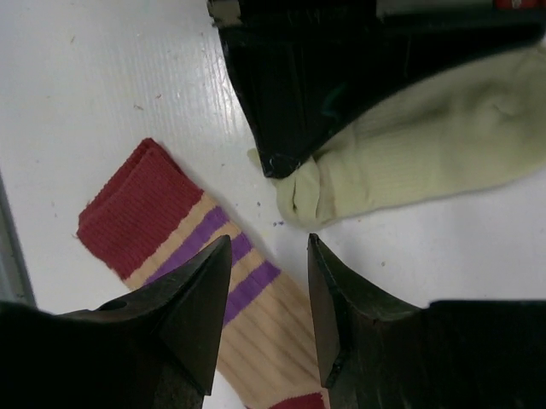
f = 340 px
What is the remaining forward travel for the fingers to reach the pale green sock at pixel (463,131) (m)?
0.055 m
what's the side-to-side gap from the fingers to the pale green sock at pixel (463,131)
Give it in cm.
Right by 9.8 cm
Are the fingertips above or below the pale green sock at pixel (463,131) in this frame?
Below
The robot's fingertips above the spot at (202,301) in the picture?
Yes
